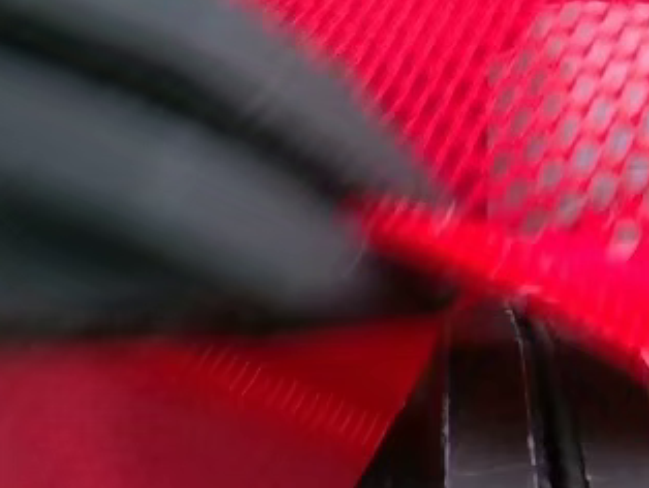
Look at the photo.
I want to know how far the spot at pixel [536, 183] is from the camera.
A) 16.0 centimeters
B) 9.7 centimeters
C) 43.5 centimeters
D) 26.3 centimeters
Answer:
B
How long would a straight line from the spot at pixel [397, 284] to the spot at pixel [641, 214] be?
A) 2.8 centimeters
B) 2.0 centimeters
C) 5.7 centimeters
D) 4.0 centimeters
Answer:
D
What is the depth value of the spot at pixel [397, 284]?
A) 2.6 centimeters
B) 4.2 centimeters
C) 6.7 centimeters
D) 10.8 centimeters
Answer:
C
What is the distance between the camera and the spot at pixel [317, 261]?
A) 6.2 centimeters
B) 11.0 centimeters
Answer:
A
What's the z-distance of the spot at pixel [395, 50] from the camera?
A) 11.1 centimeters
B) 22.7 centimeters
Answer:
A
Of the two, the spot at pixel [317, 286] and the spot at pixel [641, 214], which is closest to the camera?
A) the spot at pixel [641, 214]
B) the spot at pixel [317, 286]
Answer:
B
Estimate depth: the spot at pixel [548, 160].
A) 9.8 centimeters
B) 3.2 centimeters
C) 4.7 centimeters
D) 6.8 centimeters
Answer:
A
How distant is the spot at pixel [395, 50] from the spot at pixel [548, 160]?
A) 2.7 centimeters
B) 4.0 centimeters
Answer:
A
